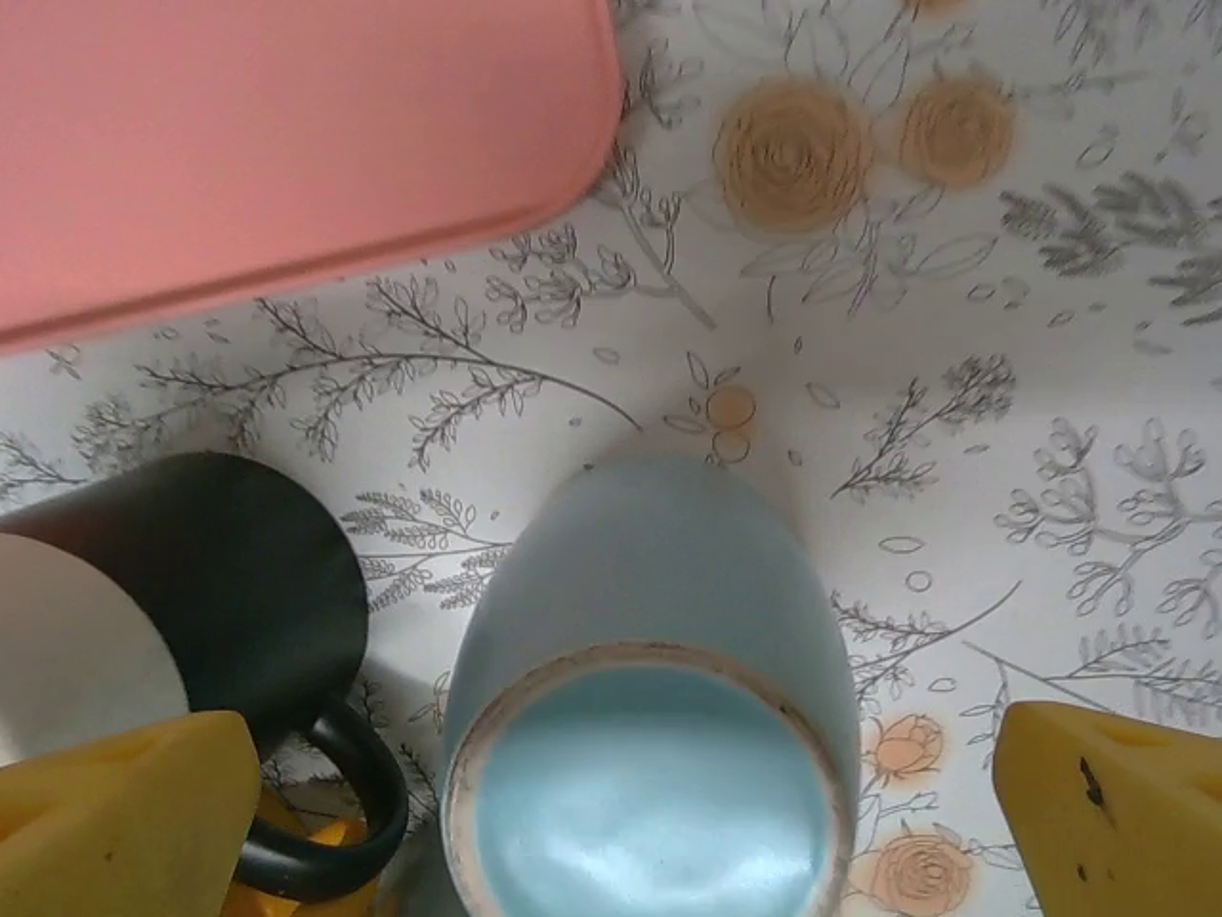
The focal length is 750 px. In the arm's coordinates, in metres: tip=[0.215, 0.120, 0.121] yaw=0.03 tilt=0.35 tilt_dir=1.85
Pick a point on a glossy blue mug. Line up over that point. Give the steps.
Glossy blue mug: at (650, 650)
Spot straight below the gripper: (629, 720)
Offset right in the picture: about 0.003 m
Offset up in the picture: about 0.009 m
Picture right, in the arm's axes = (cos(yaw), sin(yaw)) = (cos(0.03), sin(0.03)) = (1.000, 0.030)
Picture up, in the arm's axes = (-sin(yaw), cos(yaw)) = (-0.030, 1.000)
Move = offset right * picture right + offset up * picture up = 0.003 * (1.000, 0.030) + 0.009 * (-0.030, 1.000) = (0.003, 0.009) m
New position = tip + move = (0.215, 0.120) + (0.003, 0.009) = (0.218, 0.129) m
Distance to move = sqrt(0.003^2 + 0.009^2) = 0.009 m
Already lined up (within 0.02 m)? 0.009 < 0.02, so yes
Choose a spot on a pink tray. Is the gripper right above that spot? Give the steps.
Pink tray: at (287, 134)
Spot straight below the gripper: (629, 720)
Offset right in the picture: about -0.095 m
Offset up in the picture: about 0.111 m
Picture right, in the arm's axes = (cos(yaw), sin(yaw)) = (cos(0.03), sin(0.03)) = (1.000, 0.030)
Picture up, in the arm's axes = (-sin(yaw), cos(yaw)) = (-0.030, 1.000)
Move = offset right * picture right + offset up * picture up = -0.095 * (1.000, 0.030) + 0.111 * (-0.030, 1.000) = (-0.098, 0.108) m
New position = tip + move = (0.215, 0.120) + (-0.098, 0.108) = (0.117, 0.228) m
Distance to move = sqrt((-0.098)^2 + 0.108^2) = 0.146 m
Lined up (within 0.02 m)? 0.146 >= 0.02, so no
